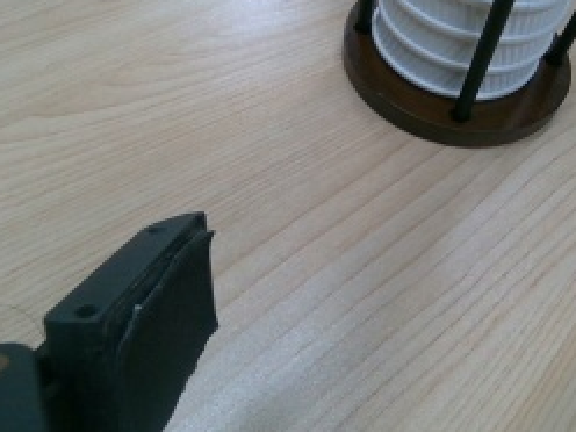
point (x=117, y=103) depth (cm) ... 21
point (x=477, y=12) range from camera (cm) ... 17
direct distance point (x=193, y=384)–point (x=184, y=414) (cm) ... 1
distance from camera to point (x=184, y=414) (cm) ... 15
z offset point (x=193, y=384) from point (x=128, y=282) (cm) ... 8
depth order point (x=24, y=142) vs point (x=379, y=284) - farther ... point (x=24, y=142)
